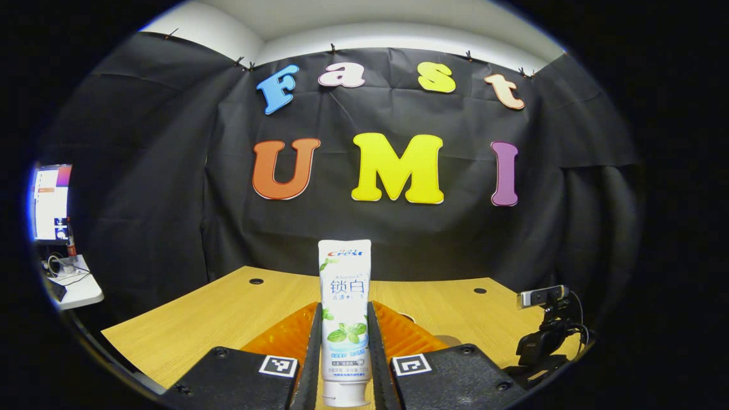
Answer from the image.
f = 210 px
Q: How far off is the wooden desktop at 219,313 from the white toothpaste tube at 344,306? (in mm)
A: 465 mm.
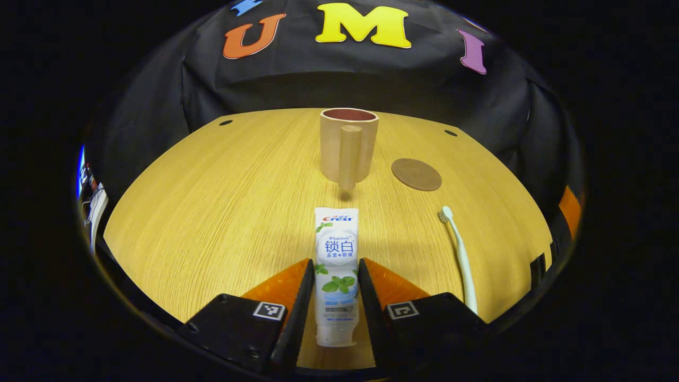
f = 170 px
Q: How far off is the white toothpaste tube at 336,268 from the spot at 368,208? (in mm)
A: 99 mm.
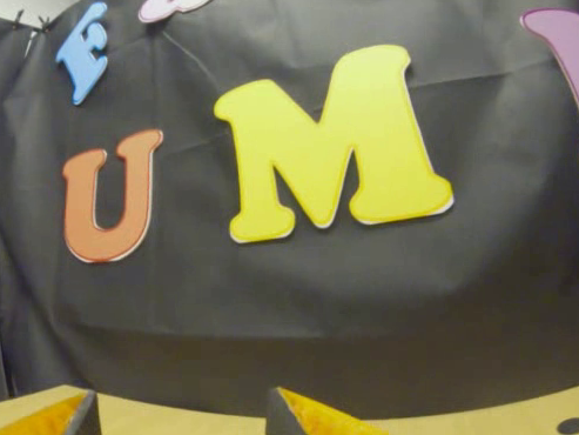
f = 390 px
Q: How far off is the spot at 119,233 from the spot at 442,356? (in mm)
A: 728 mm.
